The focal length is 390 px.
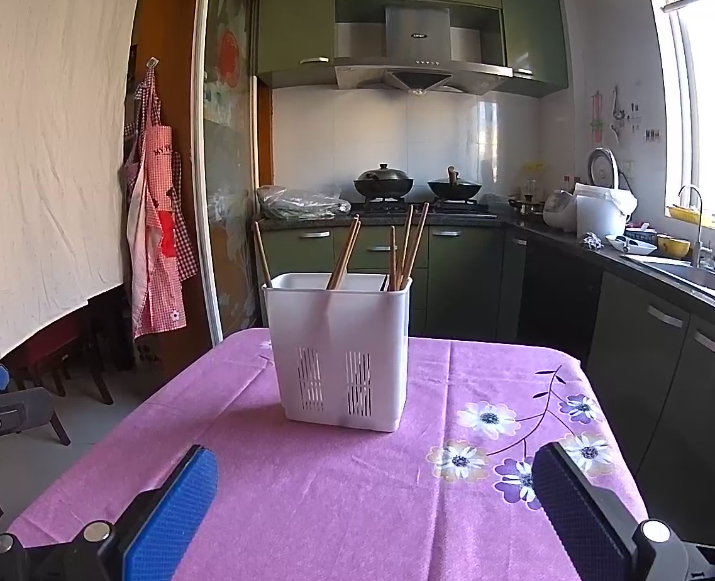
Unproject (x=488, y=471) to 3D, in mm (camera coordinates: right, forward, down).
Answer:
(125, 324, 170)

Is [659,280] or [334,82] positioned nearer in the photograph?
[659,280]

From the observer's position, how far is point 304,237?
192.1cm

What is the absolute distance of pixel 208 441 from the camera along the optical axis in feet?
1.261

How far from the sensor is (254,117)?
195.2 cm

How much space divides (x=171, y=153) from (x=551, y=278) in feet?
4.997

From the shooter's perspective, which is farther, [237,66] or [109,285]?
[237,66]

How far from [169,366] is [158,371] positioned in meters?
0.689

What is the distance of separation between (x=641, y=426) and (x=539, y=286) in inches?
31.45

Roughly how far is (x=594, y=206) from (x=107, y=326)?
264.5 cm

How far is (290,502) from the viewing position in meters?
0.300

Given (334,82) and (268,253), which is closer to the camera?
(268,253)

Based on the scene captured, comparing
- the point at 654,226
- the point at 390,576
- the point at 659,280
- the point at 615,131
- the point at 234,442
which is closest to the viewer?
the point at 390,576

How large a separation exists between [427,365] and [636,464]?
787 millimetres

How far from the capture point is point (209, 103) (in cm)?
136.6

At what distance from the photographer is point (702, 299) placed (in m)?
0.602

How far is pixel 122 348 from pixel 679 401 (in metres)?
2.663

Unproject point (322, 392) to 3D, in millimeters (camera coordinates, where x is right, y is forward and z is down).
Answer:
(-38, 399, 107)

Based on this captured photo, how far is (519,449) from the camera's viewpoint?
35.1 cm

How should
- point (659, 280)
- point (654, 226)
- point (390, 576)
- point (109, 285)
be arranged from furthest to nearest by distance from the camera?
point (654, 226) > point (109, 285) > point (659, 280) > point (390, 576)

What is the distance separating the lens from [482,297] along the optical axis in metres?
1.999

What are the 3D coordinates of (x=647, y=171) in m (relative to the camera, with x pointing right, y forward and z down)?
(1.306, 1.354, -0.604)

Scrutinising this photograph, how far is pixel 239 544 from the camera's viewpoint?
0.251m
